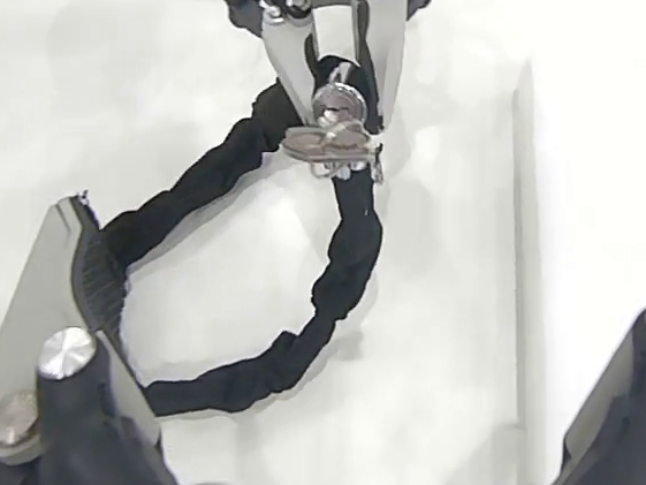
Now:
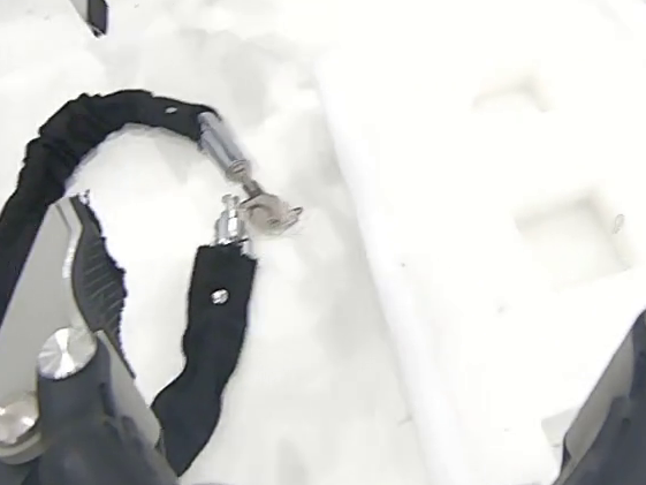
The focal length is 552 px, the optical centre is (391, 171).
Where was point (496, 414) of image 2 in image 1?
hidden
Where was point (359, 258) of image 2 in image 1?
[511, 259]
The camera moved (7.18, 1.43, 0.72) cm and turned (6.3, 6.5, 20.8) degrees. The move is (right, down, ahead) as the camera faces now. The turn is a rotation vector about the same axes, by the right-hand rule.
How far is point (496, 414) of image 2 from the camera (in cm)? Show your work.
Same point in image 1: hidden, so can't triangulate
Depth by eye: about 22.7 cm
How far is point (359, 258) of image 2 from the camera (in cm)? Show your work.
Same point in image 1: (511, 259)
Lens distortion: small
Without the rotation = (511, 259) rotated by (-6.3, -6.5, -20.8) degrees = (484, 281)
Shift in x = 484 - 359 = 125 px
Pixels from centre = 484 - 391 = 93 px
Depth = (focal length * move right - pixels from centre * move ahead) / shift = (552 * 7.18 - 93 * 0.72) / 125 = (3963.36 - 66.96) / 125 = 3896.4 / 125 = 31.2 cm
